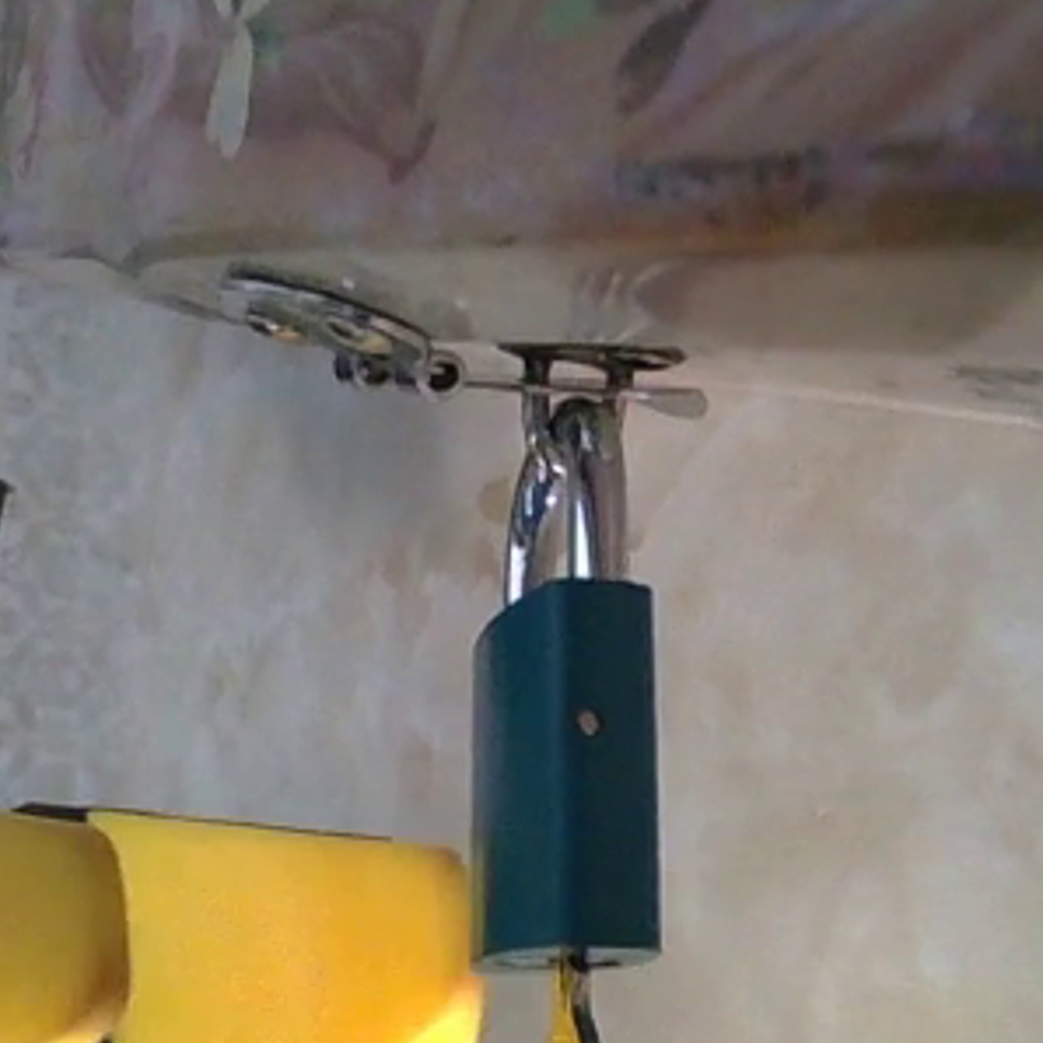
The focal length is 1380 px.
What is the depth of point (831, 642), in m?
0.158
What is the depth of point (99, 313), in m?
0.455
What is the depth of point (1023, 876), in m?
0.133
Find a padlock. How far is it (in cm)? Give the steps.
Pixel: (565, 659)
Edges: (567, 400), (567, 964)
Size in pixels = 964 − 400 = 564 px
True size ≈ 3.9 cm
Distance = focal length × true size / size in pixels = 1380 × 3.9 / 564 = 9.5 cm
